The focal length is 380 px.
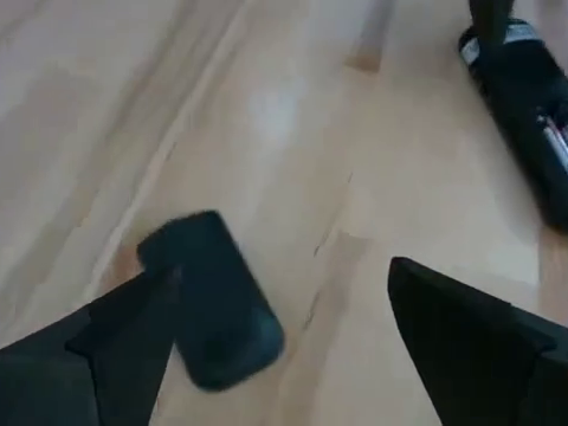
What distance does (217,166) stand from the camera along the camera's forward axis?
0.660 feet

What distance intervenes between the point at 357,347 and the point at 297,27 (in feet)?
0.66

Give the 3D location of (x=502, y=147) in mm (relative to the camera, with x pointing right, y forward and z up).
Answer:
(122, 224, 37)

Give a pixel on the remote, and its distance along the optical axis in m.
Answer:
(552, 135), 0.206 m

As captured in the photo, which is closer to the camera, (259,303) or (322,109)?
(259,303)

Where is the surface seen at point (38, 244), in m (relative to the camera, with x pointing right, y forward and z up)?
(-0.116, 0.172, -0.015)

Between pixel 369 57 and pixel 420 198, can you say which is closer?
pixel 420 198

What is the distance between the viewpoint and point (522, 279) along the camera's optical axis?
189mm

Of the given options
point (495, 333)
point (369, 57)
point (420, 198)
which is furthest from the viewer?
point (369, 57)

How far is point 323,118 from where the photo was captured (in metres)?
0.22

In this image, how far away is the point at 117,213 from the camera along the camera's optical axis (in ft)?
0.60

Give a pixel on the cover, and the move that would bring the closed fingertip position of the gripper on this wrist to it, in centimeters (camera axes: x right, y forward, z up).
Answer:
[208, 299], offset (-3.5, 5.1, -1.8)

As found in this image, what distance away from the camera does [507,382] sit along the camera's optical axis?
67 mm

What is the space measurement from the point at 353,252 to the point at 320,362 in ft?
0.17

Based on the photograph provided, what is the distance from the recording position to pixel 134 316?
7.1 centimetres

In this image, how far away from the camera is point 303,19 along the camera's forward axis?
25.7 centimetres

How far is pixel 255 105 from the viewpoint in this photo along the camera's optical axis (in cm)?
22.1

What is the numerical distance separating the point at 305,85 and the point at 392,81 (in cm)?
5.4

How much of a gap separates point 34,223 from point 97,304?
134 mm
